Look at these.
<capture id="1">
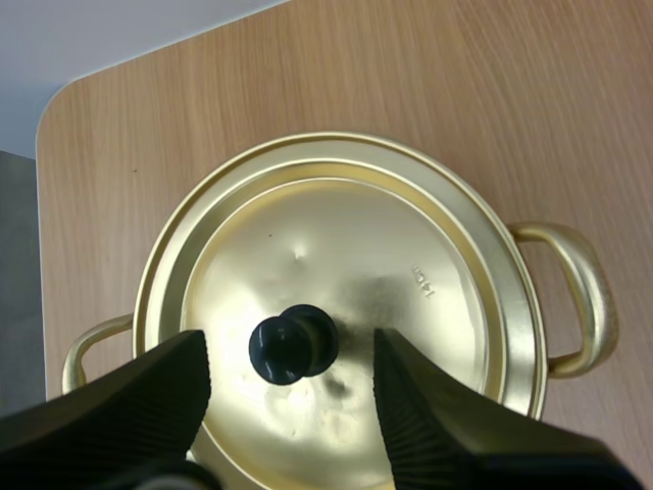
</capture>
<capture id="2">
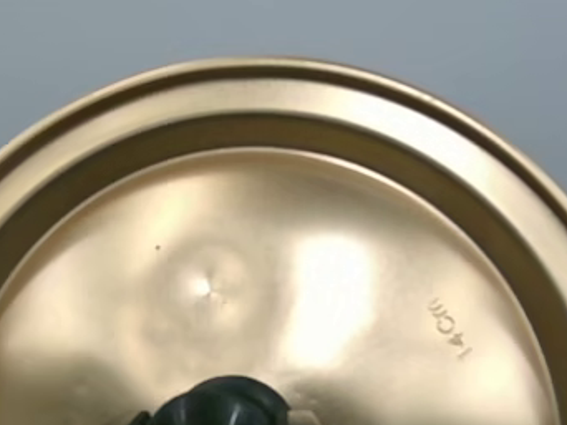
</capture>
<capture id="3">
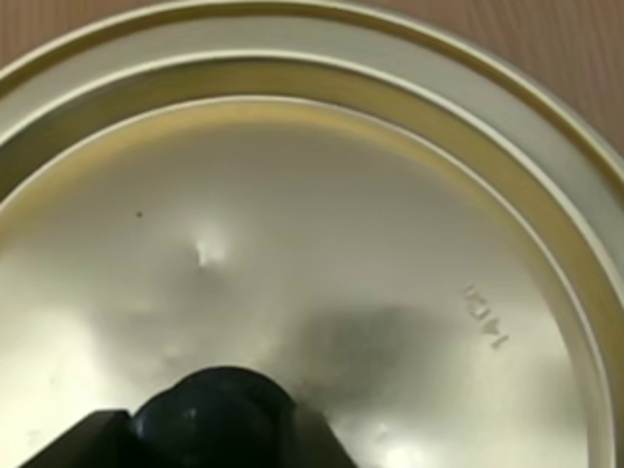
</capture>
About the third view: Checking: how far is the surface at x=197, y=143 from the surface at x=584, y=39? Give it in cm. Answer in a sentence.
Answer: The straight-line distance between the surface at x=197, y=143 and the surface at x=584, y=39 is 15.9 centimeters.
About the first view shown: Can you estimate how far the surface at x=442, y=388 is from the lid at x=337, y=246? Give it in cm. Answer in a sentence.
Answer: The distance separating the lid at x=337, y=246 and the surface at x=442, y=388 is roughly 9.2 centimeters.
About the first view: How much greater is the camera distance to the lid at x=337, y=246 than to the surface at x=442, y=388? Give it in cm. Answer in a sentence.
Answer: The distance from the camera to the lid at x=337, y=246 exceeds that to the surface at x=442, y=388 by 8.6 centimeters.
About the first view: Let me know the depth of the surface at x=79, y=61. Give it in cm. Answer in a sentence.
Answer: The estimated depth of the surface at x=79, y=61 from the camera is 28.8 centimeters.
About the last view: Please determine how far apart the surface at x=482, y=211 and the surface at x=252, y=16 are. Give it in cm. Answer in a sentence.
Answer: The 3D distance between the surface at x=482, y=211 and the surface at x=252, y=16 comes to 6.7 centimeters.
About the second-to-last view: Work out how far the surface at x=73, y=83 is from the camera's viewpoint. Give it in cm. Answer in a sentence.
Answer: The image puts the surface at x=73, y=83 at a depth of 44.3 centimeters.
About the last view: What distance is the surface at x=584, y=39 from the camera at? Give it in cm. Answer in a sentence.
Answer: In camera coordinates, the surface at x=584, y=39 has a depth of 26.2 centimeters.
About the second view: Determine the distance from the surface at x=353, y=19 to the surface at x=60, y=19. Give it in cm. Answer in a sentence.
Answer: The surface at x=353, y=19 and the surface at x=60, y=19 are 19.4 centimeters apart.
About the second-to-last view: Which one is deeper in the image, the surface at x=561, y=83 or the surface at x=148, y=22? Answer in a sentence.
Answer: Seen from the camera, of the surface at x=148, y=22 and the surface at x=561, y=83 the further one is the surface at x=148, y=22.
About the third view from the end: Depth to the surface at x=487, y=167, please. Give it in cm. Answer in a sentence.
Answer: From the look of it, the surface at x=487, y=167 is 21.7 centimeters from the camera.
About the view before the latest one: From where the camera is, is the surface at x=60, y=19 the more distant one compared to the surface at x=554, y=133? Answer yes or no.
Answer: Yes.
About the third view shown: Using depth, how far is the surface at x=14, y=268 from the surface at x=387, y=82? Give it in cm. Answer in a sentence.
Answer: The vector from the surface at x=14, y=268 to the surface at x=387, y=82 has a length of 8.9 centimeters.
